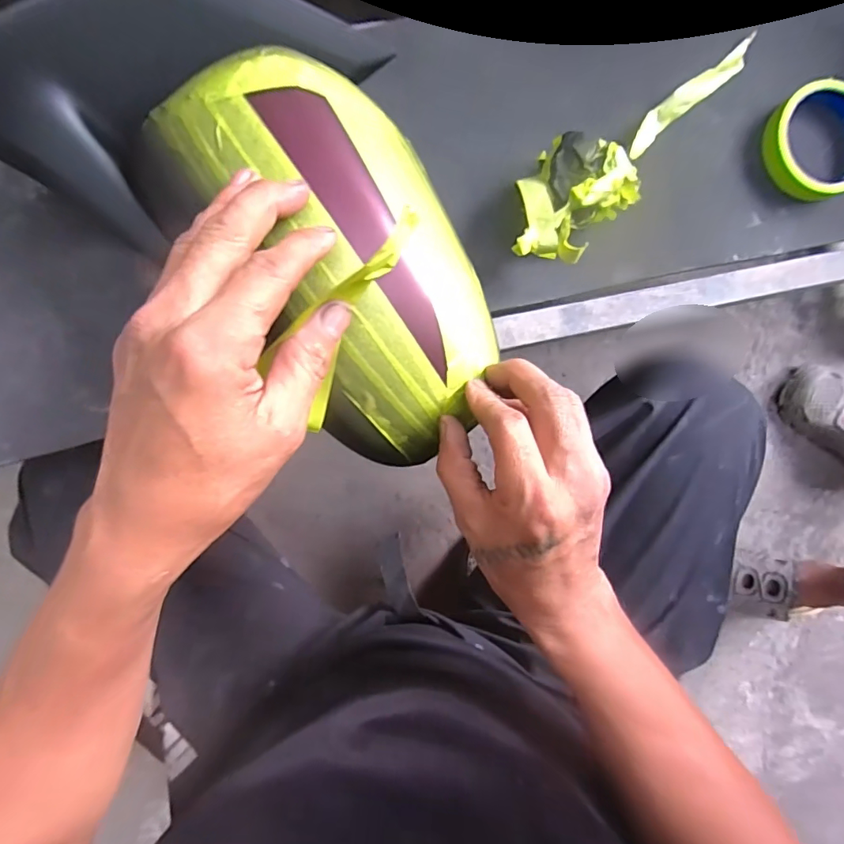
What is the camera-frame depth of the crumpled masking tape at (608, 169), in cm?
36.3
